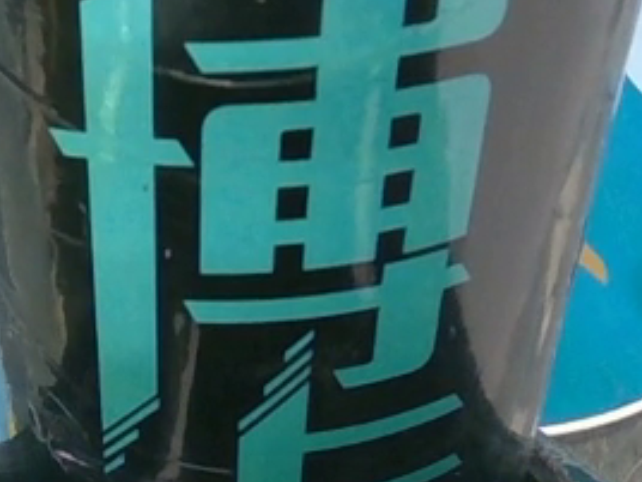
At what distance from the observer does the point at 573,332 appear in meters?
0.29

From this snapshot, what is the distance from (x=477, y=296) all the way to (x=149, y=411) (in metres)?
0.03

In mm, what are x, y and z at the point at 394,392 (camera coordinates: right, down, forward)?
(6, 13, 91)

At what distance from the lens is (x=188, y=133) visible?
0.08 meters

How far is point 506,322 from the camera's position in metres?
0.10

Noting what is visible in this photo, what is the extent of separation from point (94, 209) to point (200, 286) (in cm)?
1.0

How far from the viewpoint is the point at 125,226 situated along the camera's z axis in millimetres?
81

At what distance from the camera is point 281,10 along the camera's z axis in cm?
7.2

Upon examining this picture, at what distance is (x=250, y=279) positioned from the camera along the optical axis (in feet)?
0.27

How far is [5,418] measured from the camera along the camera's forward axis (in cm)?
10.3

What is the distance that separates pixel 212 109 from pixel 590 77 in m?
0.03

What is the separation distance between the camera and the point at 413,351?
9.0cm

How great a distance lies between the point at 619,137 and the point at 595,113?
0.704ft

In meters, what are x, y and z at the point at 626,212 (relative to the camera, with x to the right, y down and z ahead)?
(0.085, -0.007, 0.294)

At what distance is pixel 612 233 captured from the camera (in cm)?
29.3

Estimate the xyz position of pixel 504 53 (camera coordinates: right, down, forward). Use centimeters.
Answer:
(1.4, -1.4, 7.9)
